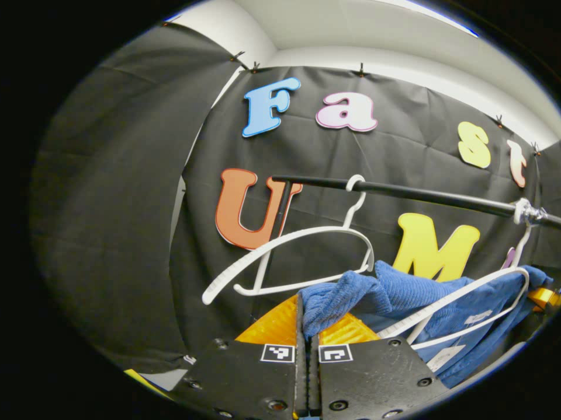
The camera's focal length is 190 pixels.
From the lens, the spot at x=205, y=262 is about 0.648 metres away.
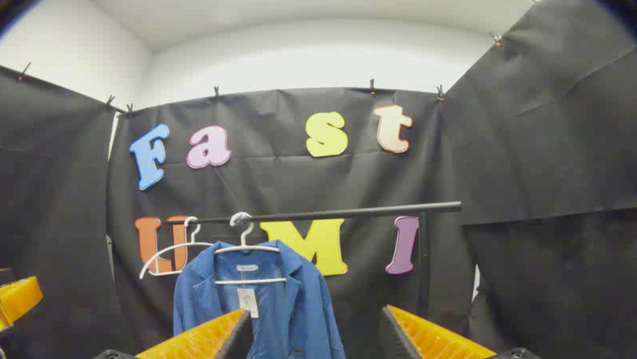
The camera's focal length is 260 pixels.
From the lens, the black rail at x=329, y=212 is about 0.495 metres away.
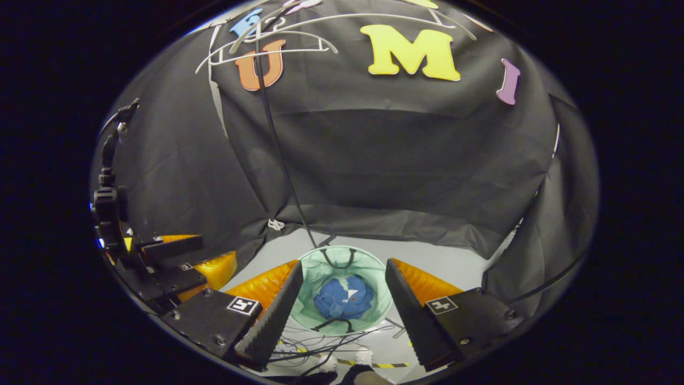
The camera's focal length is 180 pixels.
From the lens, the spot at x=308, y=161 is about 0.766 metres away.
